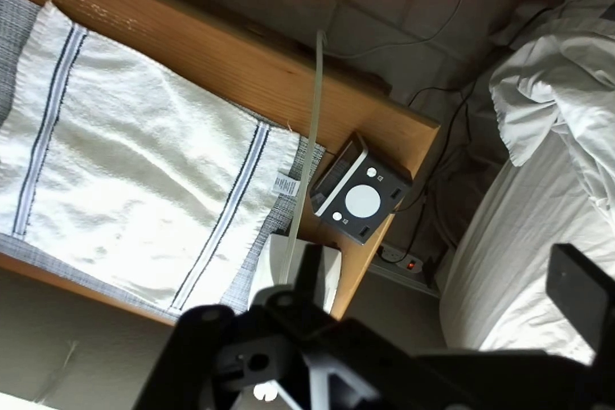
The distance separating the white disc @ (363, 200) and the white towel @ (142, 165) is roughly 28.0 cm.
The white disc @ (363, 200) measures 4.0 cm across.
